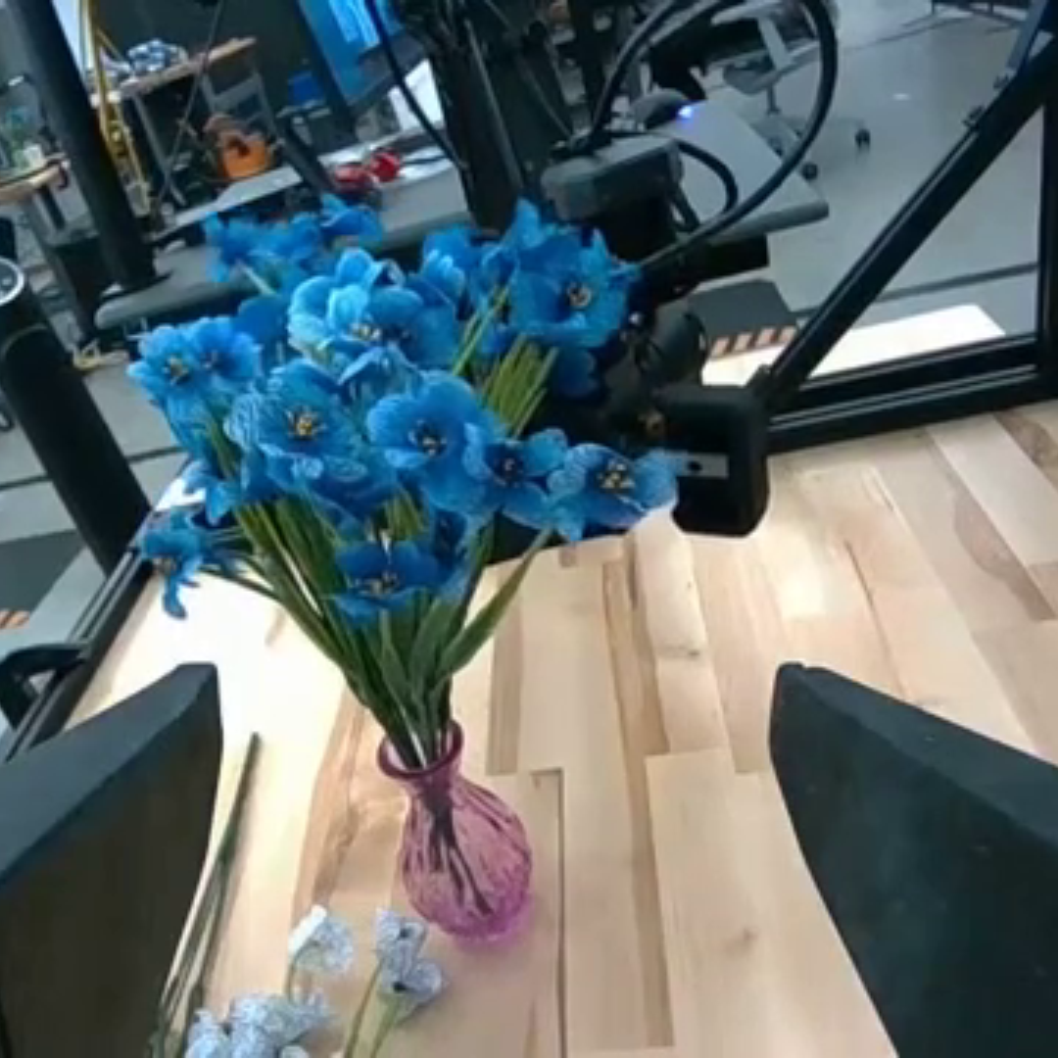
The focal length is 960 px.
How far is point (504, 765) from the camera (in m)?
0.528
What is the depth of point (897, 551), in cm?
58.0
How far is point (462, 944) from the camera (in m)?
0.441
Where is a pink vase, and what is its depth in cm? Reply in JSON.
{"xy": [462, 847], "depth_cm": 41.2}
